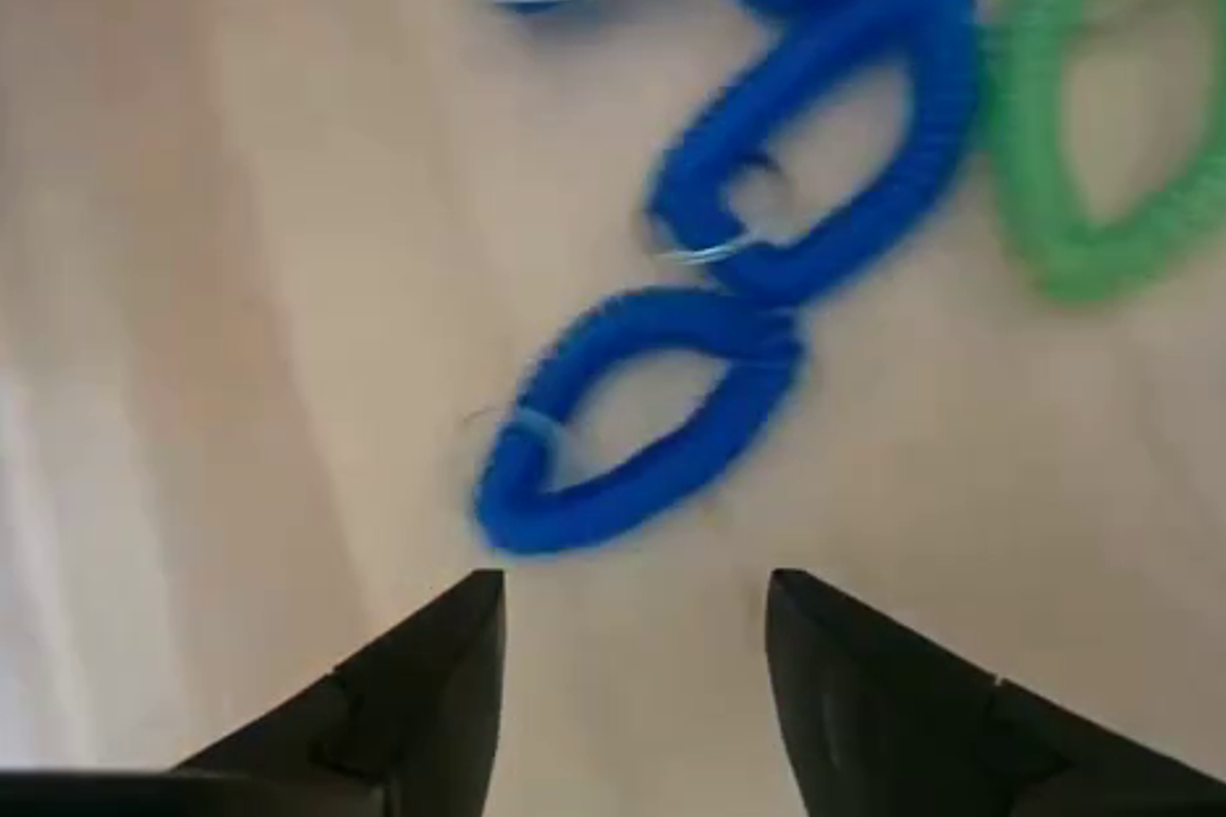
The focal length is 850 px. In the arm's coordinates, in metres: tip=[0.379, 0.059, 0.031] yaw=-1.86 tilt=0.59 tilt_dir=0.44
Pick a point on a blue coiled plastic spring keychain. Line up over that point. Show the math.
Blue coiled plastic spring keychain: pixel (700, 326)
Where the gripper would land: (714, 590)
Offset right in the image ≈ 0.001 m
Offset up in the image ≈ 0.043 m
Image right, in the arm's axes = (cos(yaw), sin(yaw)) = (cos(-1.86), sin(-1.86)) = (-0.285, -0.958)
Image up, in the arm's axes = (-sin(yaw), cos(yaw)) = (0.958, -0.285)
Move = offset right * image right + offset up * image up = 0.001 * (-0.285, -0.958) + 0.043 * (0.958, -0.285) = (0.041, -0.013) m
Target = tip + move = (0.379, 0.059) + (0.041, -0.013) = (0.420, 0.046) m
Distance to move = sqrt(0.041^2 + (-0.013)^2) = 0.043 m
Lined up before the move (within 0.02 m)? 0.043 >= 0.02, so no
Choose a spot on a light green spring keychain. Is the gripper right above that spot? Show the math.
Light green spring keychain: pixel (1091, 257)
Where the gripper would land: (714, 590)
Offset right in the image ≈ 0.057 m
Offset up in the image ≈ 0.048 m
Image right, in the arm's axes = (cos(yaw), sin(yaw)) = (cos(-1.86), sin(-1.86)) = (-0.285, -0.958)
Image up, in the arm's axes = (-sin(yaw), cos(yaw)) = (0.958, -0.285)
Move = offset right * image right + offset up * image up = 0.057 * (-0.285, -0.958) + 0.048 * (0.958, -0.285) = (0.030, -0.068) m
Target = tip + move = (0.379, 0.059) + (0.030, -0.068) = (0.409, -0.009) m
Distance to move = sqrt(0.030^2 + (-0.068)^2) = 0.074 m
Lined up (within 0.02 m)? 0.074 >= 0.02, so no
